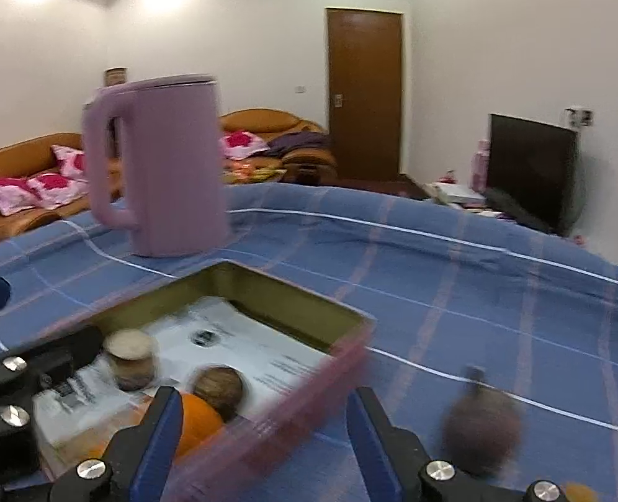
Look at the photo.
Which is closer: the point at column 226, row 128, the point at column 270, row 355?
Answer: point at column 270, row 355
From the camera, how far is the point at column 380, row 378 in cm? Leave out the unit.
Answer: 24.7
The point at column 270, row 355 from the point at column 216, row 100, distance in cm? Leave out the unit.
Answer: 31.2
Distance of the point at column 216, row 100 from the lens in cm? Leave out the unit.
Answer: 42.3
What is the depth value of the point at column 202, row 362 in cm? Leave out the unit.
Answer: 25.4
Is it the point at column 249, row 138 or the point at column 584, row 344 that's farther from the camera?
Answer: point at column 249, row 138
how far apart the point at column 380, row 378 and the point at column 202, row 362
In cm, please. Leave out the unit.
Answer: 12.6
